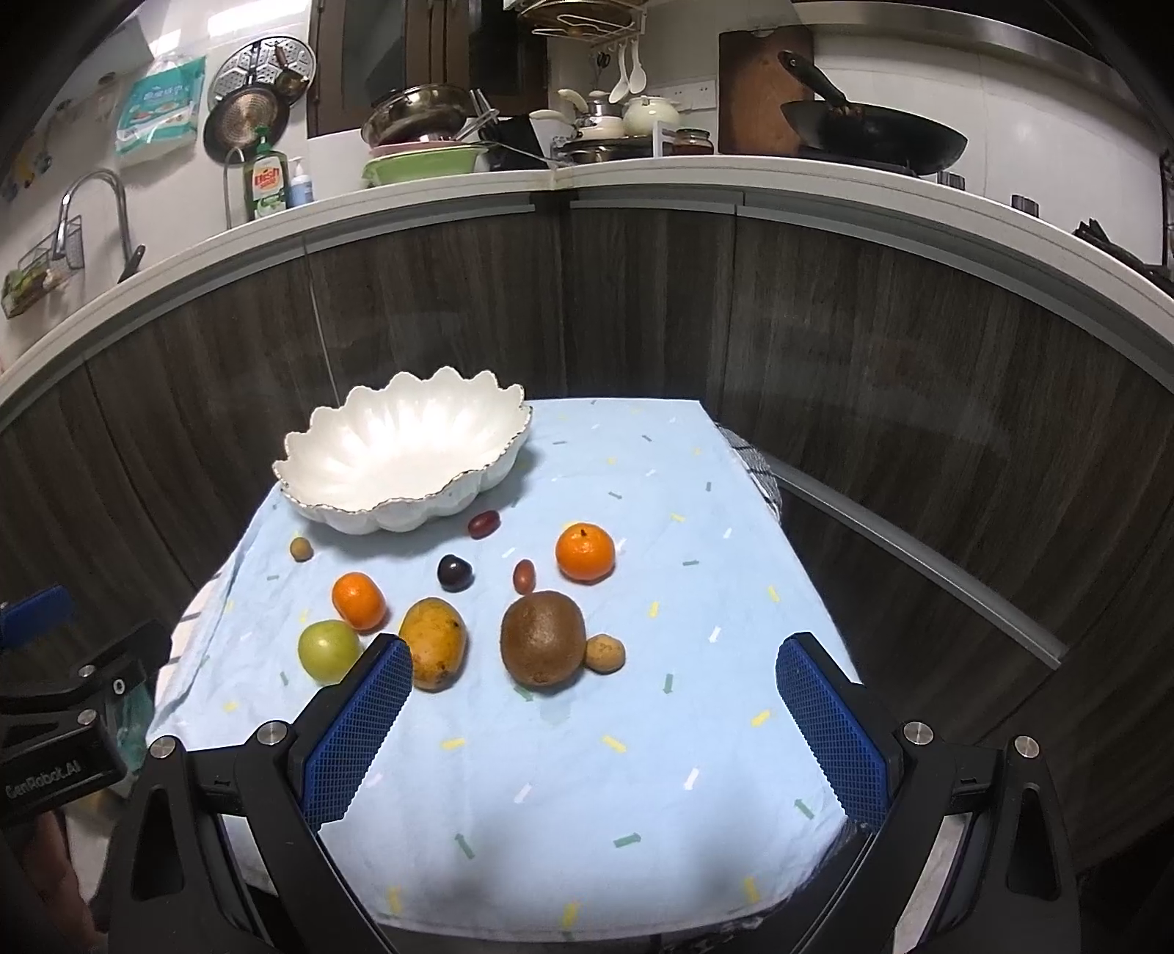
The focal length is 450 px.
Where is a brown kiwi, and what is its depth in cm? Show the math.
Location: (544, 634)
Edge pixels: (543, 591), (543, 687)
Span in the image = 687 - 591 = 96 px
Physical span ≈ 6.0 cm
Distance = focal length · physical span / span in the image = 450 · 6.0 / 96 = 28.1 cm
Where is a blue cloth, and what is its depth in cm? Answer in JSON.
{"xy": [662, 796], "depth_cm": 21.4}
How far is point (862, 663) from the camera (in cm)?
55.8
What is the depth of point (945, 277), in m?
0.289
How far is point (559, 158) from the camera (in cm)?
102.8
